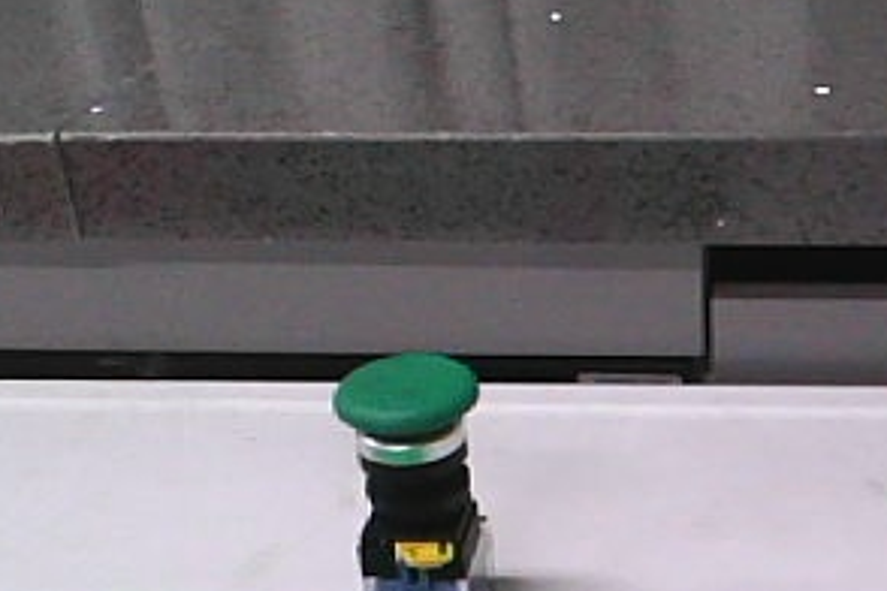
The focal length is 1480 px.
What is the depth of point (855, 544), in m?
0.458
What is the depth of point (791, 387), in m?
0.559
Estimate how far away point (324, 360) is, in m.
0.574
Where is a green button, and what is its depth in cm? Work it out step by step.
Location: (405, 399)
Opposite edges: (336, 396), (478, 396)
Apparent size = 478 - 336 = 142 px
Physical size ≈ 3.7 cm
Depth = focal length * physical size / apparent size = 1480 * 3.7 / 142 = 38.6 cm
